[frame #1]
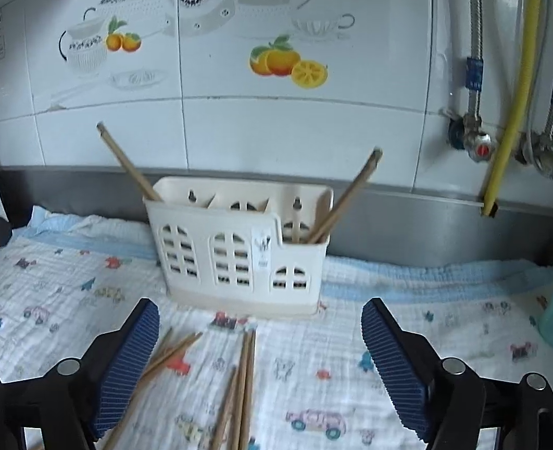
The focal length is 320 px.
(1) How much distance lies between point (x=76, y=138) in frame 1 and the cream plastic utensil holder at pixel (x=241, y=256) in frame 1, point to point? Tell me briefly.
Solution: It's about 39.1 cm.
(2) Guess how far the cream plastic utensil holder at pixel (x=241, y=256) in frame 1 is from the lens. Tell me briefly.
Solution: 32.5 cm.
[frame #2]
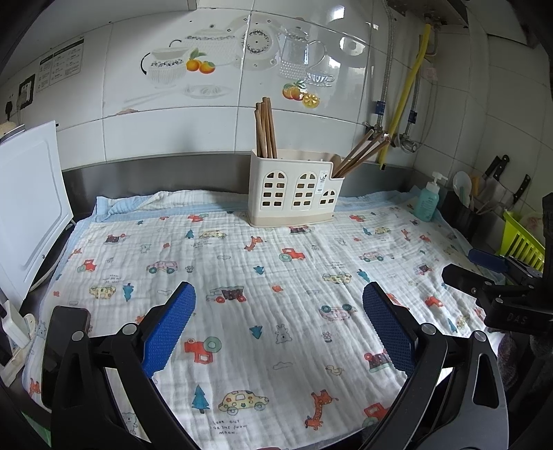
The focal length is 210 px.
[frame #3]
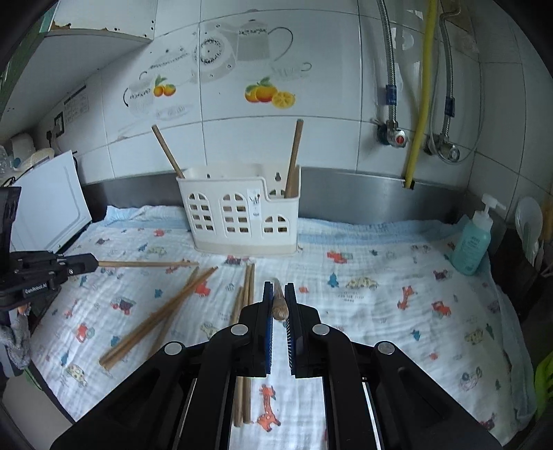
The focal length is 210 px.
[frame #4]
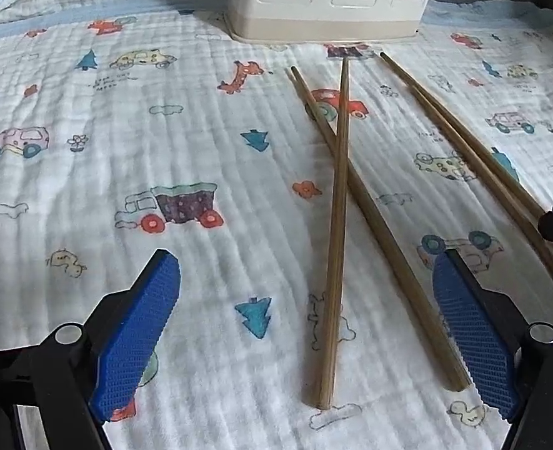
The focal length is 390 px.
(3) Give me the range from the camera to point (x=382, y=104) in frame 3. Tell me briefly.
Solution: 32.8 cm.
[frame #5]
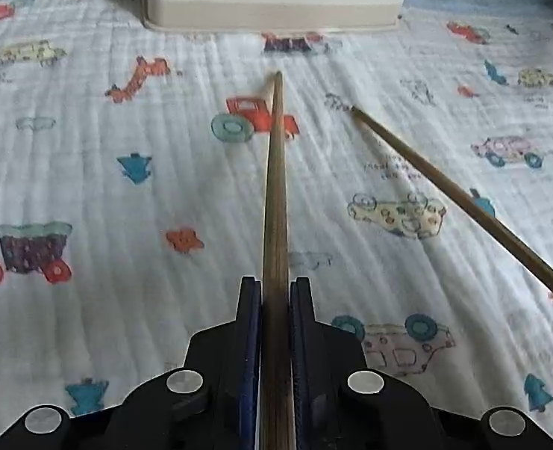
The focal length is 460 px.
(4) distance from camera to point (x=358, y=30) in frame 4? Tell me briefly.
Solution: About 30.5 cm from the camera.
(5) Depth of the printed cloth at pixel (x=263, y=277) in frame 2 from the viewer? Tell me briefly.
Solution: 31.2 cm from the camera.
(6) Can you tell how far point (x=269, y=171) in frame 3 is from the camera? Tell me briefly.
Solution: 34.0 cm or so.
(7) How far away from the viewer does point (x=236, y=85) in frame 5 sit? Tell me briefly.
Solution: I'd say 25.0 cm.
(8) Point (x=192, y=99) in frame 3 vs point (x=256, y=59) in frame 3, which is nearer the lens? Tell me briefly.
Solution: Point (x=256, y=59) in frame 3, I think.
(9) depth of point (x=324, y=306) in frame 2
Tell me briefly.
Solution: I'd say 27.9 cm.
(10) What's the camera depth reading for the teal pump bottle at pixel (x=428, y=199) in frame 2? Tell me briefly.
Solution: Approximately 53.5 cm.
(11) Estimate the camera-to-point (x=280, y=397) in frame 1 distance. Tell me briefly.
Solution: The depth is 27.7 cm.
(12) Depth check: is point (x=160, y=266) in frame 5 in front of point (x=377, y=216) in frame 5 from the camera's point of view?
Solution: Yes.
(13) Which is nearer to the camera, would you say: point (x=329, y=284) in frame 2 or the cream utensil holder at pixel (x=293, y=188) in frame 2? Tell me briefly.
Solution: Point (x=329, y=284) in frame 2, it seems.
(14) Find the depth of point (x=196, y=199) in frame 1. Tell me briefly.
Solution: It's 36.8 cm away.
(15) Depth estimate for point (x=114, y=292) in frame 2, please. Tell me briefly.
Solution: It's roughly 22.9 cm from the lens.
